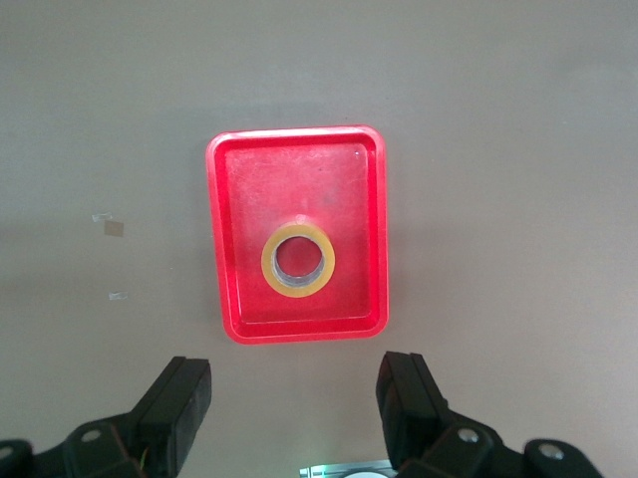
Q1. Quick check: width of the tape?
A1. 11.0 centimetres.

Q2. Give the 3D distance separating the red tray at (219,239) and the tape at (269,261).
A2. 8.5 centimetres.

Q3. Find the distance between the tape and the camera.
A3. 58.0 centimetres.

Q4. What's the camera's distance to the red tray?
A4. 59.0 centimetres.

